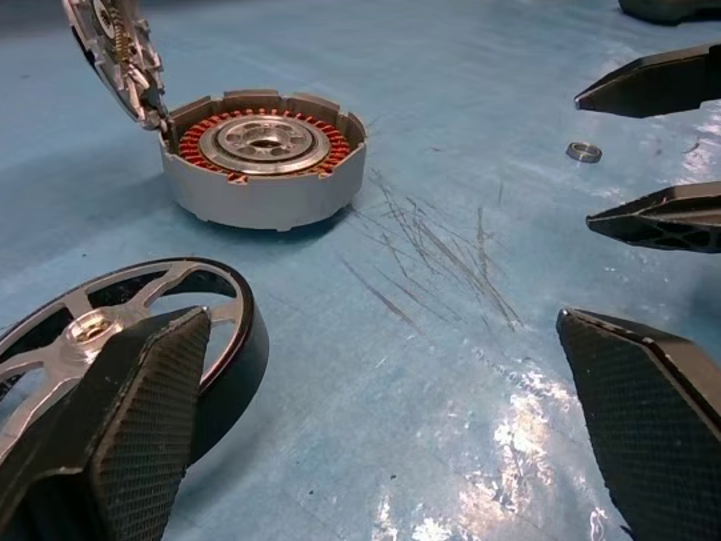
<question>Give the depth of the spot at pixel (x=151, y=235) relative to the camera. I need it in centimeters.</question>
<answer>22.0 cm.</answer>
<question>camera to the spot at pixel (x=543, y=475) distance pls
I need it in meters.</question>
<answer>0.150 m.</answer>
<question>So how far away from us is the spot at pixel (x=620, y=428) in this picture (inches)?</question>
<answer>3.4 in.</answer>
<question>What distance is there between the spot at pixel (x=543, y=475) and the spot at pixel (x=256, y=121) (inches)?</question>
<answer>7.8 in.</answer>
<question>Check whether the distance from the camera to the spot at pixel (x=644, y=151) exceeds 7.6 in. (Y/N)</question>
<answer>Y.</answer>
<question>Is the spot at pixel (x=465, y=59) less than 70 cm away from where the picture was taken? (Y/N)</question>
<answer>Y.</answer>
